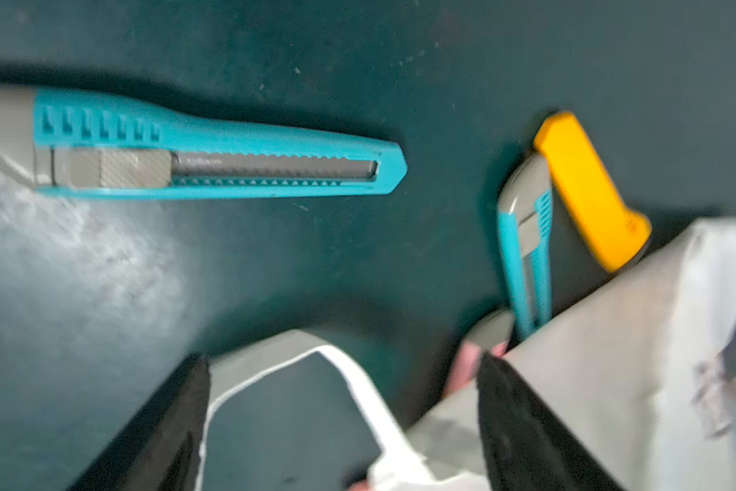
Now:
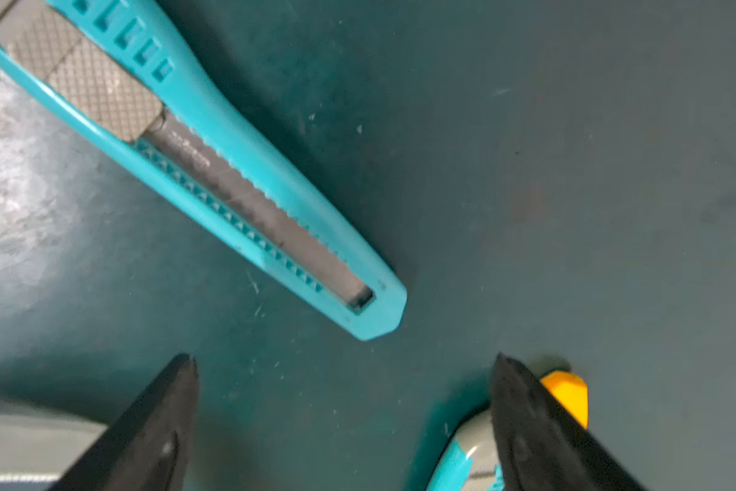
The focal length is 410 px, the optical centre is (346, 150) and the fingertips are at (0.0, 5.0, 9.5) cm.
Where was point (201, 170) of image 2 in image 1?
[219, 169]
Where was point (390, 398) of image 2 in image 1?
[438, 213]
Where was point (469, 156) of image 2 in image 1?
[383, 29]
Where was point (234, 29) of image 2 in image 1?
[176, 73]
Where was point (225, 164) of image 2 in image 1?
[230, 155]
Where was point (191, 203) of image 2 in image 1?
[227, 190]
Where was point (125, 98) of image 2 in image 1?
[147, 163]
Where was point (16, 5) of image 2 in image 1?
[55, 160]
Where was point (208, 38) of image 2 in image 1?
[165, 91]
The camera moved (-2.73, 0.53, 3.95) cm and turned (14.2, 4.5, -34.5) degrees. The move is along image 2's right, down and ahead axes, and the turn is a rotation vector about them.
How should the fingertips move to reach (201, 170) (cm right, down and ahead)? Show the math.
Match in image 1: (219, 169)
Lens distortion: small
With the camera's turn undone = (219, 169) rotated by (-14.2, -4.5, 34.5) degrees = (164, 179)
Disparity in x = 164 − 201 = -37 px
Pixels from centre = 164 − 346 = -182 px
Depth = (focal length × move right − pixels from centre × move ahead) ÷ disparity = (410 × (-2.73) − (-182) × 3.95) ÷ (-37) = (-1119.3 − (-718.9)) ÷ (-37) = -400.4 ÷ (-37) = 10.8 cm
Right of the camera = (x − centre x) × depth ÷ focal length = (201 − 346) × 10.8 ÷ 410 = -3.8 cm
Down from the camera = (y − centre y) × depth ÷ focal length = (170 − 150) × 10.8 ÷ 410 = 0.5 cm
Offset = (right, down, depth) − fingertips = (-3.8, 0.5, 10.8) − (0.0, 5.0, 9.5) = (-3.8, -4.5, 1.3) cm
Is that point where the fingertips would close? no
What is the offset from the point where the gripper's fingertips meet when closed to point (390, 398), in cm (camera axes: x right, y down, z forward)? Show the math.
Match in image 1: (438, 213)
Lens distortion: small
With the camera's turn undone = (438, 213) rotated by (-14.2, -4.5, 34.5) degrees = (326, 352)
Disparity in x = 326 − 390 = -64 px
Pixels from centre = 326 − 346 = -20 px
Depth = (focal length × move right − pixels from centre × move ahead) ÷ disparity = (410 × (-2.73) − (-20) × 3.95) ÷ (-64) = (-1119.3 − (-79)) ÷ (-64) = -1040.3 ÷ (-64) = 16.3 cm
Right of the camera ≈ 1.8 cm
Down from the camera ≈ 9.3 cm
Offset = (right, down, depth) − fingertips = (1.8, 9.3, 16.3) − (0.0, 5.0, 9.5) = (1.8, 4.3, 6.8) cm
Is that point where the fingertips would close? no
